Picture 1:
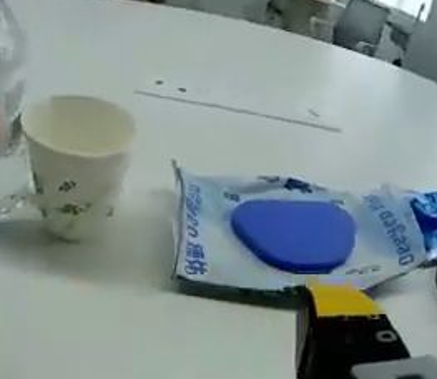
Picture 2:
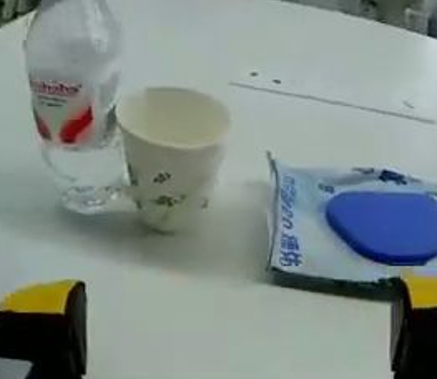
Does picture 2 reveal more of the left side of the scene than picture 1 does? yes
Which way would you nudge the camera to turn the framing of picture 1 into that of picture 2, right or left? left
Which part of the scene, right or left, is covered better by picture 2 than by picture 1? left
